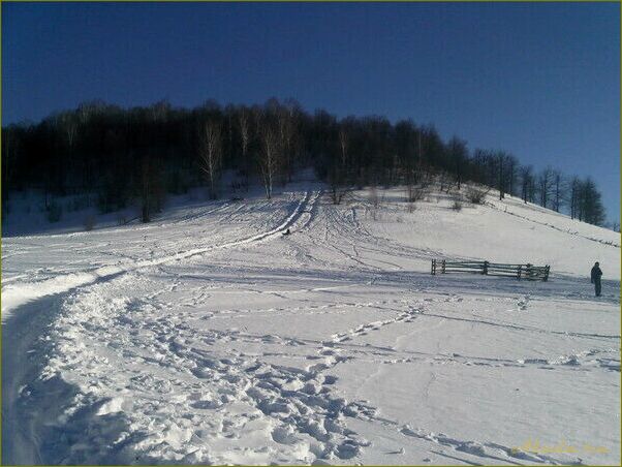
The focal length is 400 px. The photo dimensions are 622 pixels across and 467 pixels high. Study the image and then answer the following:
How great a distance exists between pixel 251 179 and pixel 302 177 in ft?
28.0

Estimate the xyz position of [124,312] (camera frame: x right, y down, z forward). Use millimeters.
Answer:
(-5821, 2467, 12391)

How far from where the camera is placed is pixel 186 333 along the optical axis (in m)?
10.6

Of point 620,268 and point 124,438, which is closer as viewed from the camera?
point 124,438

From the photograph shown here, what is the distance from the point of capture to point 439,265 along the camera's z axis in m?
28.5

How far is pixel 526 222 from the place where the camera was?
164 feet

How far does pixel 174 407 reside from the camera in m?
6.27

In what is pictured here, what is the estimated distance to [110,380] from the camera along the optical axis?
23.2 feet

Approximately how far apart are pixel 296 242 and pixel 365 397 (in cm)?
2817

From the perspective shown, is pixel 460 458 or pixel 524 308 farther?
pixel 524 308

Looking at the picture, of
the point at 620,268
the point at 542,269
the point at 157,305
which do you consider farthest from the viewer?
the point at 620,268

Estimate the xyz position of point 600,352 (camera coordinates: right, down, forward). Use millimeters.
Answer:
(7683, 3163, 10523)

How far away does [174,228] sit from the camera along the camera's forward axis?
1535 inches

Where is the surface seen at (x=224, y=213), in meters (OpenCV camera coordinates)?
(-10.40, -2.43, 47.84)

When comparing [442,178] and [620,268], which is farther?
[442,178]

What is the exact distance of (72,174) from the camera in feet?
223

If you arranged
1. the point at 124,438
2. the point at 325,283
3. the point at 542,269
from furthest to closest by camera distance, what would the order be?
the point at 542,269, the point at 325,283, the point at 124,438

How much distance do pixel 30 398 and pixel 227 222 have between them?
3743 cm

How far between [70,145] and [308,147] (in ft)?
138

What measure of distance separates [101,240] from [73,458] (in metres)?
28.0

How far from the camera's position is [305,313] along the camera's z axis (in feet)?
44.7

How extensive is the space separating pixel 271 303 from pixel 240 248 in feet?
53.3

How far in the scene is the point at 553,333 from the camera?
40.5 feet
